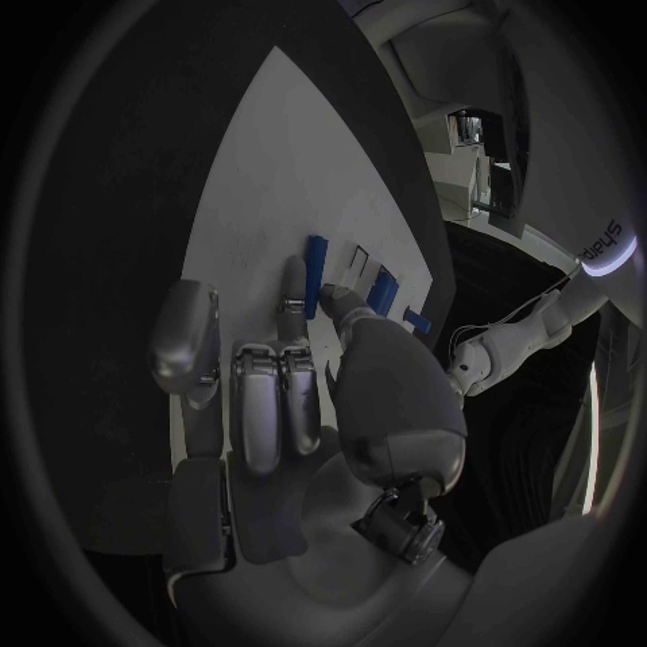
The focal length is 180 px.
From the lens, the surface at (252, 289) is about 113 mm away.
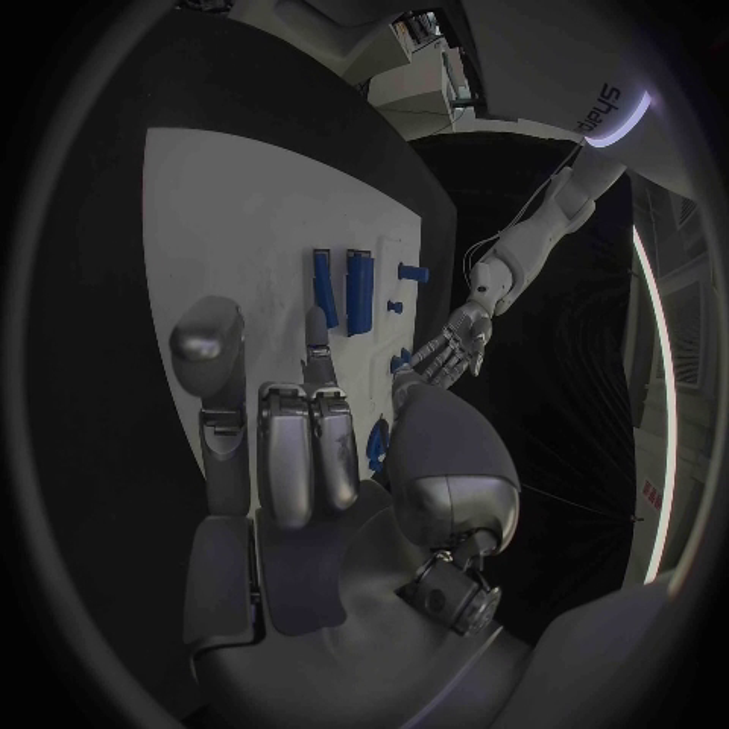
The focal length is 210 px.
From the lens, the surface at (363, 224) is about 206 mm away.
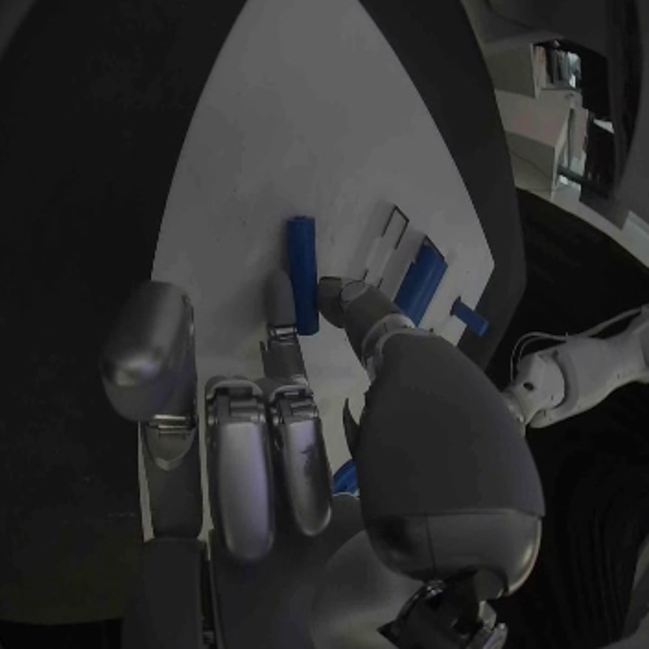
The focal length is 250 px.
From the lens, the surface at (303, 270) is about 126 mm away.
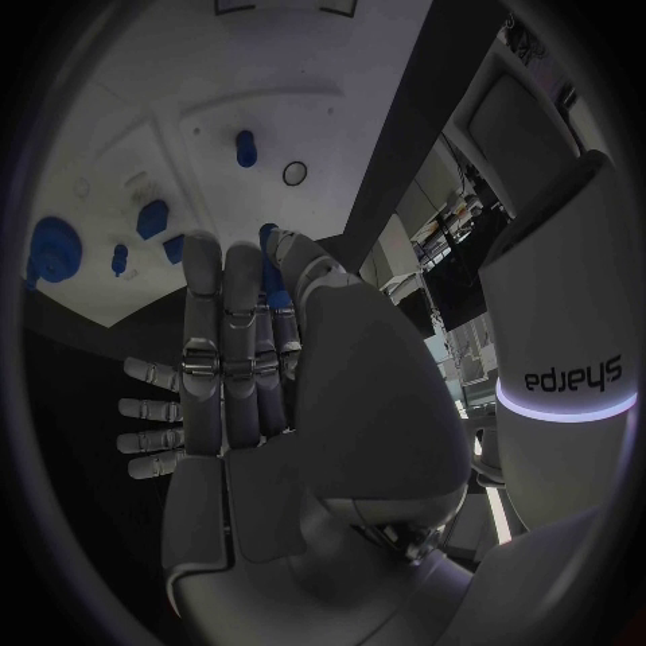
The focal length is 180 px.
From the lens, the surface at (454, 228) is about 858 mm away.
